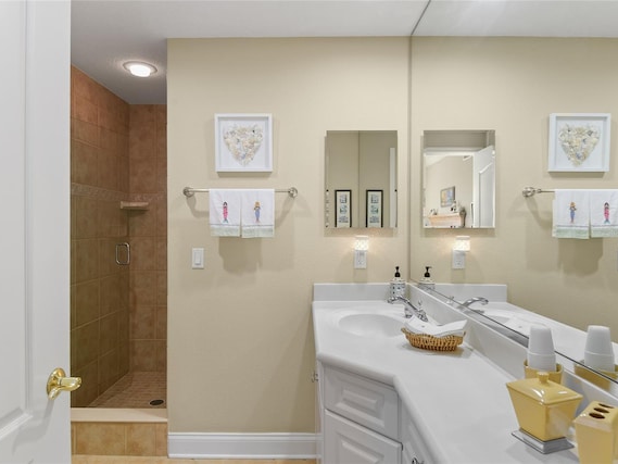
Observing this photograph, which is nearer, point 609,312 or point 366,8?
point 609,312

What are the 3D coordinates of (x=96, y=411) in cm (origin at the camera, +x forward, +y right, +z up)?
(221, -128, -108)

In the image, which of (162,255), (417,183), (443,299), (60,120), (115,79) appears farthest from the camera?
(162,255)

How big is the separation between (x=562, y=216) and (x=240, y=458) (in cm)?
203

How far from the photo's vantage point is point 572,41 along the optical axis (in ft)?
3.24

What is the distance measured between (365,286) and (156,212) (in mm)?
1971

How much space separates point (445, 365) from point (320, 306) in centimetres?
89

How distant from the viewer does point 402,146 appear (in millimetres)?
2168

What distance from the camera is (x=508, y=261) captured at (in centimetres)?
130

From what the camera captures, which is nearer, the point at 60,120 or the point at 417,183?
the point at 60,120

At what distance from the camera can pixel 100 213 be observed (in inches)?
107

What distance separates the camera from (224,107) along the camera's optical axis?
213 cm

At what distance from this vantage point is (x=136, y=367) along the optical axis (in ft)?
10.4

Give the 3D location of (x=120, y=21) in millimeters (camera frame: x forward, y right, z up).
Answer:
(1914, -987, 1098)

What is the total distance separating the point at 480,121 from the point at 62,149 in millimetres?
1458

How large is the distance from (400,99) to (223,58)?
41.2 inches

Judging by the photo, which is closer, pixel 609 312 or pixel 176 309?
pixel 609 312

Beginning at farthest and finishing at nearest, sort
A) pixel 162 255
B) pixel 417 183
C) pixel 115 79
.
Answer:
pixel 162 255 > pixel 115 79 > pixel 417 183

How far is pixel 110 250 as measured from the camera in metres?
2.87

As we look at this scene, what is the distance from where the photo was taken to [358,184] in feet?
7.00

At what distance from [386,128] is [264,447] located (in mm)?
1957

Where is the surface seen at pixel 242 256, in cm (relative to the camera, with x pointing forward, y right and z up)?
(216, -39, -15)

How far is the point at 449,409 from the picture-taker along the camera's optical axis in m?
0.92
